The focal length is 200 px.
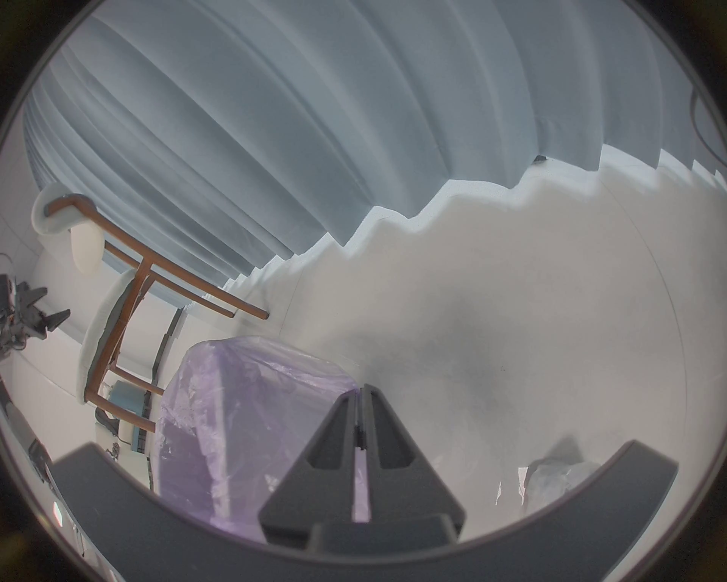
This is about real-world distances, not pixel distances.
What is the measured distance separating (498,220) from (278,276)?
68.3cm

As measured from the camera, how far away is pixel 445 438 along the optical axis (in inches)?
7.68

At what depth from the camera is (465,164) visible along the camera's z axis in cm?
33.1

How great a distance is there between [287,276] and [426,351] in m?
0.525

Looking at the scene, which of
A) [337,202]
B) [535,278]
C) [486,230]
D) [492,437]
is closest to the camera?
[492,437]

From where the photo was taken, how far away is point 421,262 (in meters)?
0.346

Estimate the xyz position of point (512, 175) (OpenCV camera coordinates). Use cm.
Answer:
(27.8, -21.5, 27.2)

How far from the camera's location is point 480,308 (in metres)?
0.248

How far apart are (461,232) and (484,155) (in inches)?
6.21

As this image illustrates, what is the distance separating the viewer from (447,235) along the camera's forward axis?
33.8 centimetres

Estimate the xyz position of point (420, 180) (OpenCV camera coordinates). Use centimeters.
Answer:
(11.2, -21.7, 34.2)

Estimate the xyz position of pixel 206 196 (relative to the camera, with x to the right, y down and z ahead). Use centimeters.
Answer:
(-42.9, -26.2, 41.5)

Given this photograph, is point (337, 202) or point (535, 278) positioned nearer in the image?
point (535, 278)

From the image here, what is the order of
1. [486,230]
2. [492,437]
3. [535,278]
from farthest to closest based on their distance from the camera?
[486,230]
[535,278]
[492,437]

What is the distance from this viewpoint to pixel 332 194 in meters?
0.400

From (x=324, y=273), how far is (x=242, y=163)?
1.153 ft

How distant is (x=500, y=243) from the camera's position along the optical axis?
267 millimetres

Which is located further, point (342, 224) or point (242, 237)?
point (242, 237)

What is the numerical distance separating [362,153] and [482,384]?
42.8 centimetres

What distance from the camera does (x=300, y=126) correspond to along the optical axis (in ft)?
0.977

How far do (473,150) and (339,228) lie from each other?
332mm

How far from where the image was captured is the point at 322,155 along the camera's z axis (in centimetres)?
34.8

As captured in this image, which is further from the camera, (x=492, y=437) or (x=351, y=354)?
(x=351, y=354)
